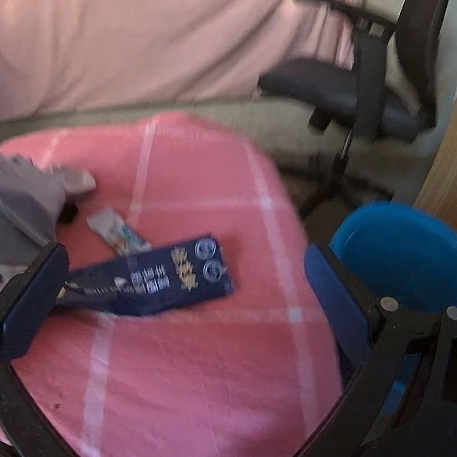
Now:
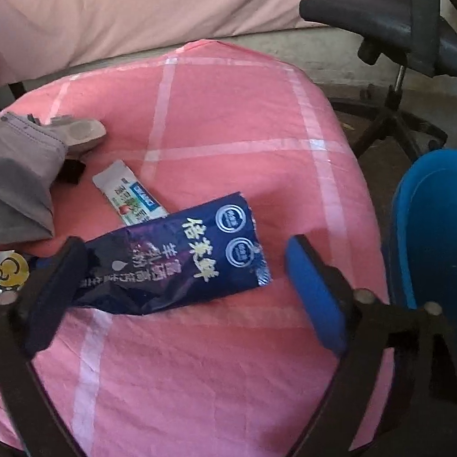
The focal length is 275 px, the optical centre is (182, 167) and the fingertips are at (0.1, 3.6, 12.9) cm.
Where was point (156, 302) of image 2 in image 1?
[152, 306]
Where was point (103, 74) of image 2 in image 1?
[91, 133]
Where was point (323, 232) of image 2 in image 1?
[271, 262]
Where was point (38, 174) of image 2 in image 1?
[48, 210]
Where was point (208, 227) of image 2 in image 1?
[189, 253]
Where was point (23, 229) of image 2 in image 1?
[32, 253]
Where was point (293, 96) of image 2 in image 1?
[248, 166]
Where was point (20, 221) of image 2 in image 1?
[30, 246]
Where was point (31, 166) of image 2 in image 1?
[43, 202]
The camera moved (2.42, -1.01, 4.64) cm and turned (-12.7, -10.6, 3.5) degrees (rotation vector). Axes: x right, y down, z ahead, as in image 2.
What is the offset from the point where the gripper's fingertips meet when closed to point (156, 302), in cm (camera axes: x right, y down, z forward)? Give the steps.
Match in image 1: (152, 306)
Lens distortion: large, but it has little effect on this depth
Corrected for the turn = (152, 306) rotated by (12.7, 10.6, -3.5) degrees = (210, 236)
Shift in y = 236 - 302 = -66 px
Pixels from centre = 236 - 167 = 69 px
Depth = (focal length × move down - pixels from centre × move ahead) / shift = (275 × (-1.01) - 69 × 4.64) / (-66) = (-277.75 - 320.16) / (-66) = -597.91 / (-66) = 9.1 cm
Right of the camera ≈ -0.9 cm
Down from the camera ≈ 4.9 cm
Offset = (right, down, depth) - fingertips = (-0.9, 4.9, 9.1) - (0.1, 3.6, 12.9) = (-1.0, 1.3, -3.8) cm
Between the fingers? maybe
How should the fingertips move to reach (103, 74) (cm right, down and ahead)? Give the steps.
Match in image 1: (91, 133)
Lens distortion: small
Corrected for the turn = (91, 133) rotated by (12.7, 10.6, -3.5) degrees = (138, 75)
Shift in x = 138 - 103 = 35 px
Pixels from centre = 138 - 182 = -44 px
Depth = (focal length × move right - pixels from centre × move ahead) / shift = (275 × 2.42 - (-44) × 4.64) / 35 = (665.5 - (-204.16)) / 35 = 869.66 / 35 = 24.8 cm
Right of the camera ≈ -7.7 cm
Down from the camera ≈ -9.0 cm
Offset = (right, down, depth) - fingertips = (-7.7, -9.0, 24.8) - (0.1, 3.6, 12.9) = (-7.8, -12.6, 11.9) cm
Between the fingers? no
